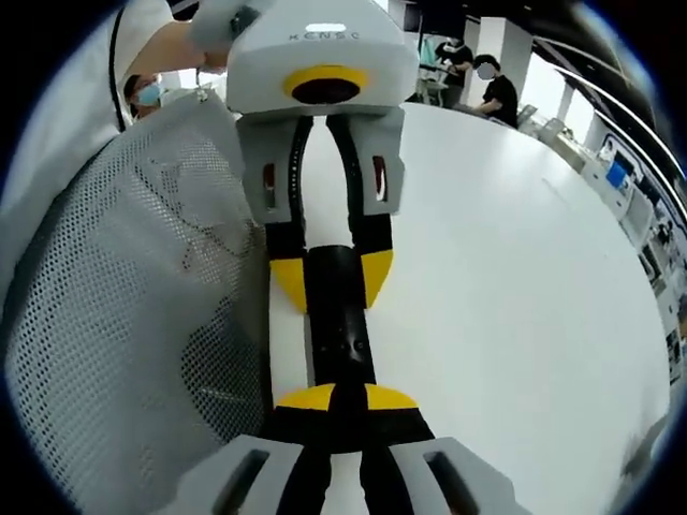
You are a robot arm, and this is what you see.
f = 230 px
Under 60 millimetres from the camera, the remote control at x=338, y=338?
No
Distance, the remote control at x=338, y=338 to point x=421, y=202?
Approximately 184 millimetres
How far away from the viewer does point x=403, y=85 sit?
Approximately 62 millimetres
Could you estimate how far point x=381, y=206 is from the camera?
Approximately 126 millimetres
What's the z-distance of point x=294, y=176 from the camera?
Approximately 118 millimetres
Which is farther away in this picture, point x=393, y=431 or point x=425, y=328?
Point x=425, y=328
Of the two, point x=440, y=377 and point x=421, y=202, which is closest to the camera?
Point x=440, y=377
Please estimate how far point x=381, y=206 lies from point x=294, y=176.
Approximately 53 millimetres
